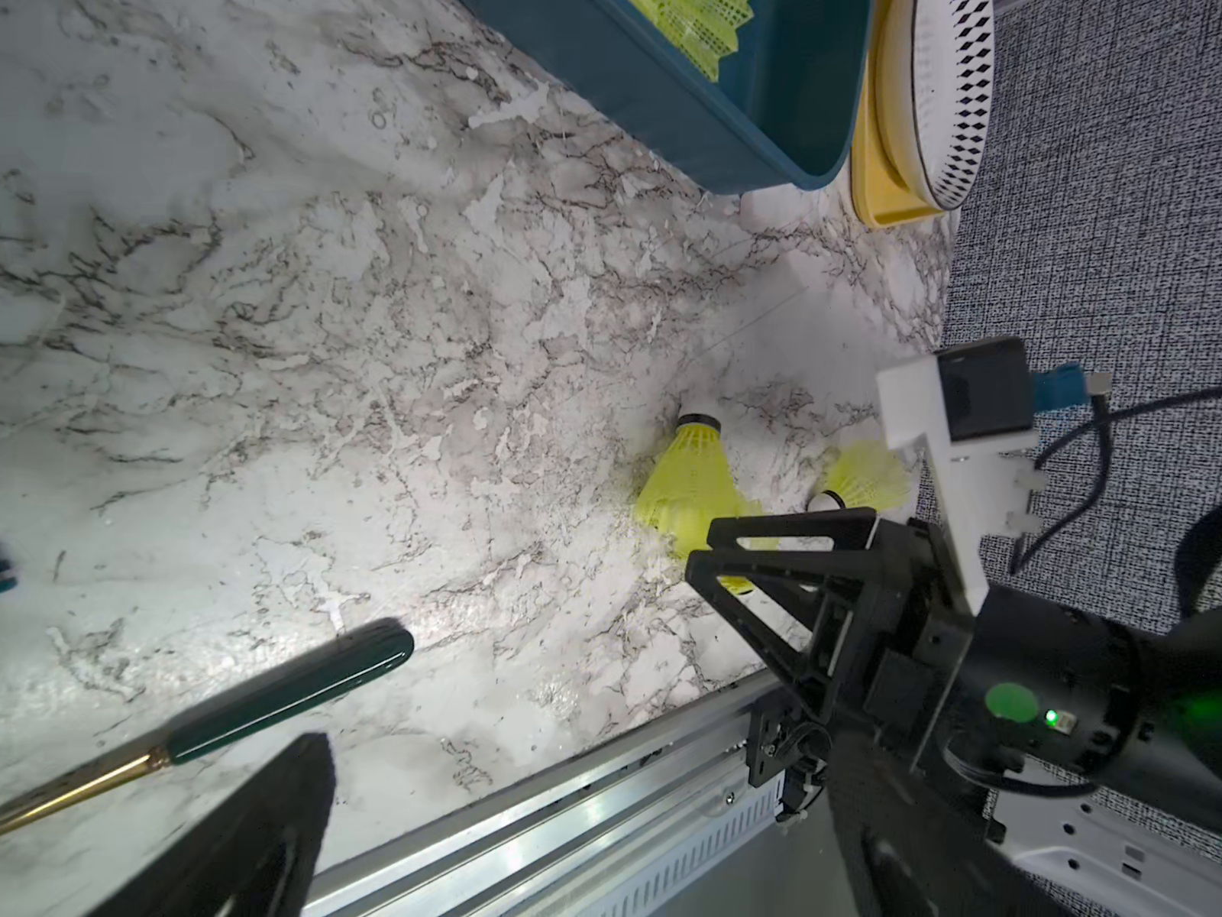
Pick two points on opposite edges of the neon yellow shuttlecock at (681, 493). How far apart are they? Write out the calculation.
Physical size ≈ 5.7 cm
Edges: (639, 520), (727, 464)
Size in pixels = √((727 − 639)² + (520 − 464)²) = 104 px
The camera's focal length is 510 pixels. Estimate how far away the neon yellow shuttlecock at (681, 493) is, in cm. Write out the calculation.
Distance from the camera = focal length × physical size / size in pixels = 510 × 5.7 / 104 = 28.0 cm
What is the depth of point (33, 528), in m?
0.145
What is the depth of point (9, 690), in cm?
14.7
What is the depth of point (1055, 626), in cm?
18.2
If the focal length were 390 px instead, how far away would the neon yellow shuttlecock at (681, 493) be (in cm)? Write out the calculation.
Distance from the camera = focal length × physical size / size in pixels = 390 × 5.7 / 104 = 21.4 cm
